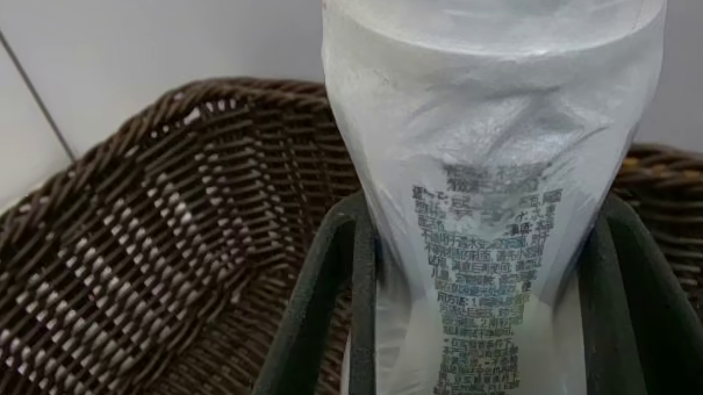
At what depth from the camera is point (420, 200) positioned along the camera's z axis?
106 mm

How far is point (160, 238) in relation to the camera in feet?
1.186

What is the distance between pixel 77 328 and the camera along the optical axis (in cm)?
33.0

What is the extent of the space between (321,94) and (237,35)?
6.3 centimetres

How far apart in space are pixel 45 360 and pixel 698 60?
0.272m

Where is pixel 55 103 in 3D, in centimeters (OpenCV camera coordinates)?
(-19.9, -6.2, 53.2)

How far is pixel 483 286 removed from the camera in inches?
4.38

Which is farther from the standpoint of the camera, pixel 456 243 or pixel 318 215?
pixel 318 215

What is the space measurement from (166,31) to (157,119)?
0.064 metres

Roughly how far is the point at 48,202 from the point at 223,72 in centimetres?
11.0

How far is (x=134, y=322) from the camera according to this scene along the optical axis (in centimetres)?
35.1

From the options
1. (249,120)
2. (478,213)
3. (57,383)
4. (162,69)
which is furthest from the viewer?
(162,69)

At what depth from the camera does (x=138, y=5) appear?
400mm

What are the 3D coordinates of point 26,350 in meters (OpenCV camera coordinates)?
(-0.132, 0.063, 0.315)

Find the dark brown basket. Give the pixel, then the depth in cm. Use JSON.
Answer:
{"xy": [120, 288], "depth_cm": 34.7}

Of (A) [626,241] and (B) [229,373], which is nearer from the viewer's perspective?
(A) [626,241]

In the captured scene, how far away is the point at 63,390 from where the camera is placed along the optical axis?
1.057 ft

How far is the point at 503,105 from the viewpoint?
96 mm
